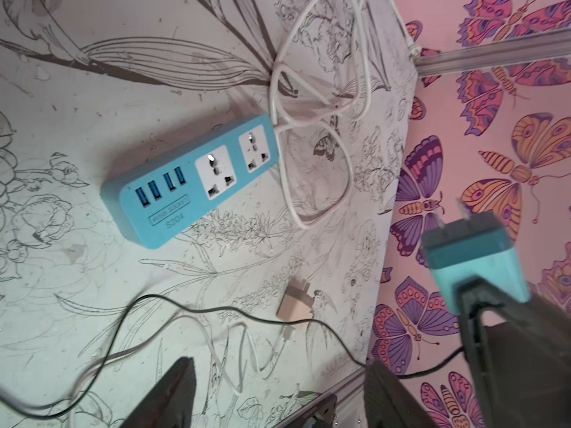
(1) Along the gripper's forward direction, how far do the fingertips have left to the blue power strip at (164, 195)? No need to be exact.
Solution: Roughly 12 centimeters.
(2) Please give the horizontal and the vertical move that line up the jaws with the teal charger block at (469, 248). No need to be exact.
Solution: Move 10 centimeters right and 1 centimeter up.
(3) How should I move — left/right, up/down — so the gripper aims at the blue power strip at (164, 195)? No need to be exact.
Solution: Just 8 centimeters left and 1 centimeter up.
(4) How far ahead, along the approach direction, is the teal charger block at (469, 248) from the gripper fingers? No need to be exact.
Solution: Estimated 6 centimeters.
